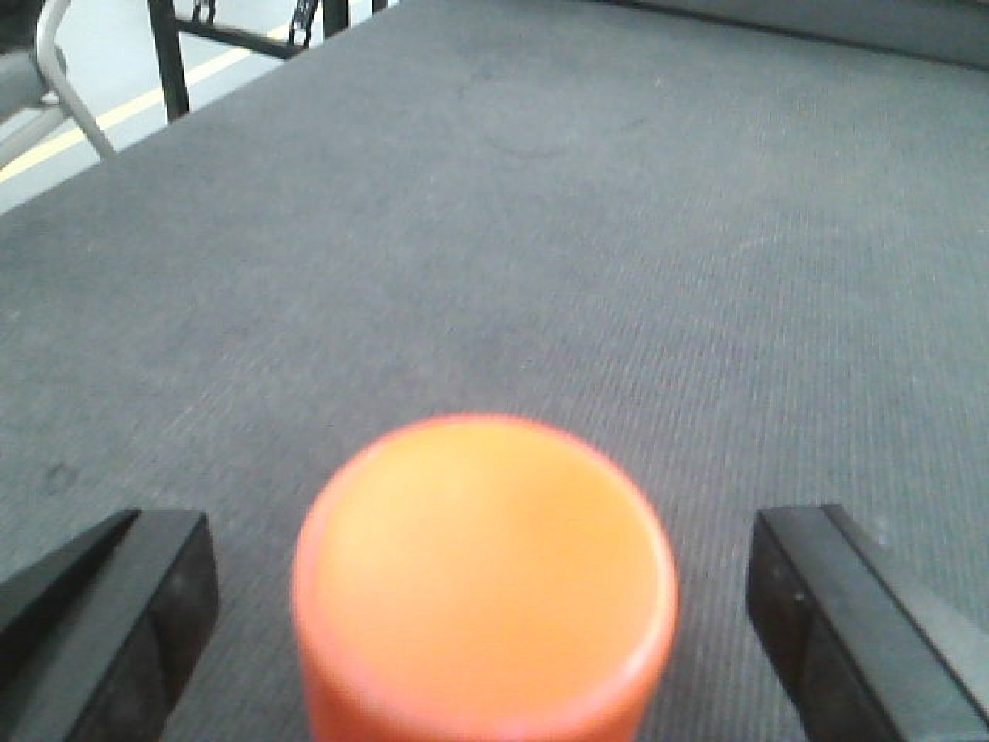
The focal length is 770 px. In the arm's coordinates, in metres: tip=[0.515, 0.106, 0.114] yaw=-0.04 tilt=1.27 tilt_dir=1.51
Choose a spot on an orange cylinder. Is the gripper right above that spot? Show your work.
Orange cylinder: at (487, 565)
Going straight down, the gripper lands at: (479, 529)
Error right in the picture ≈ -0.001 m
Error up in the picture ≈ -0.022 m
Picture right, in the arm's axes = (cos(yaw), sin(yaw)) = (cos(-0.04), sin(-0.04)) = (0.999, -0.040)
Picture up, in the arm's axes = (-sin(yaw), cos(yaw)) = (0.040, 0.999)
Move = error right × picture right + error up × picture up = -0.001 × (0.999, -0.040) + (-0.022) × (0.040, 0.999) = (-0.002, -0.022) m
Goal = tip + move = (0.515, 0.106) + (-0.002, -0.022) = (0.513, 0.084) m
Distance to move = √((-0.002)² + (-0.022)²) = 0.022 m
Lined up (within 0.02 m)? 0.022 ≥ 0.02, so no
